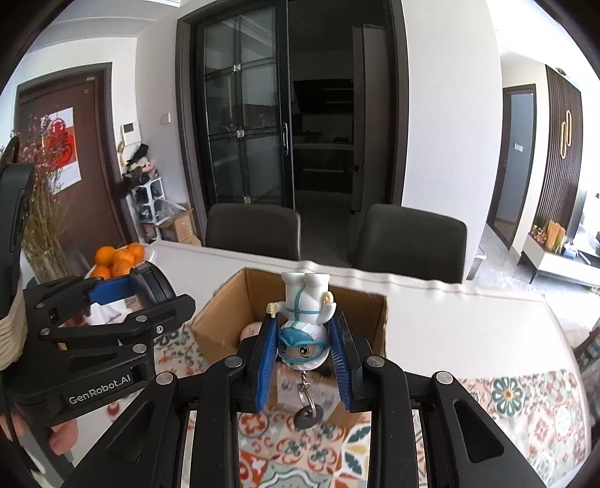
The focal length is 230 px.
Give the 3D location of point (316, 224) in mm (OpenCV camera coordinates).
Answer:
(141, -374, 2511)

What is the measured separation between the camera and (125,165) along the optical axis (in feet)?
4.800

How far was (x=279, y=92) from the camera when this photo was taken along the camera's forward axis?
3.875 ft

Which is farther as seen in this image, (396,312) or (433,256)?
(433,256)

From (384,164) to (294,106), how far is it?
231.1 centimetres

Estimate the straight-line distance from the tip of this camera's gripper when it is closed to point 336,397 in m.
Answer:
0.150

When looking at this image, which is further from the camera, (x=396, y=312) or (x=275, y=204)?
(x=275, y=204)

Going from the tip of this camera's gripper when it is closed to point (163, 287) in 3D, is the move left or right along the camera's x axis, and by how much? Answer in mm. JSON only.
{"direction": "left", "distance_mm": 95}

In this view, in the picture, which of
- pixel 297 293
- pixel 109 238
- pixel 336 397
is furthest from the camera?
pixel 109 238

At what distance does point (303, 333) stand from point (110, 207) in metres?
2.326

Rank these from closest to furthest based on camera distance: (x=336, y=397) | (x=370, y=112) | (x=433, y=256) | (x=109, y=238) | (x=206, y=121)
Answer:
(x=336, y=397)
(x=433, y=256)
(x=370, y=112)
(x=206, y=121)
(x=109, y=238)

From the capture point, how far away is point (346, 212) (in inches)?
109.80

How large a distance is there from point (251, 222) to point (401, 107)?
101.1 cm

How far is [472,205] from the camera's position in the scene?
112.5 centimetres

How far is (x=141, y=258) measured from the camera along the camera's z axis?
599mm

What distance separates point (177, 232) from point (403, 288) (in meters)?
1.748

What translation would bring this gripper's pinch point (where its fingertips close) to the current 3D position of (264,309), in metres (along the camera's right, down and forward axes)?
(-0.072, 0.056, 0.279)

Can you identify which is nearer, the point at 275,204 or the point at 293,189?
the point at 293,189

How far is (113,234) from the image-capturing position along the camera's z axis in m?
1.624

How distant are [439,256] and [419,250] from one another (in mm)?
72

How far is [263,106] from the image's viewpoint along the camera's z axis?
1.272 m

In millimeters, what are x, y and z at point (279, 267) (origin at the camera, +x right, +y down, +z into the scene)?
(-65, 26, 639)

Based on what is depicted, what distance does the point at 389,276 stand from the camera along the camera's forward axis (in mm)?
581

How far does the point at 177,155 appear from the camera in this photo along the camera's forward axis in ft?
4.977

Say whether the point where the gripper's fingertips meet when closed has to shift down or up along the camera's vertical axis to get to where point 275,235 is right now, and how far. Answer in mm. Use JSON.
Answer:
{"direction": "up", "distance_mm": 108}

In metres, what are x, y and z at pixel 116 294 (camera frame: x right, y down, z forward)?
(-0.147, 0.029, 0.136)

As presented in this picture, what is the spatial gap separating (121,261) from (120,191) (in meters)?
1.622
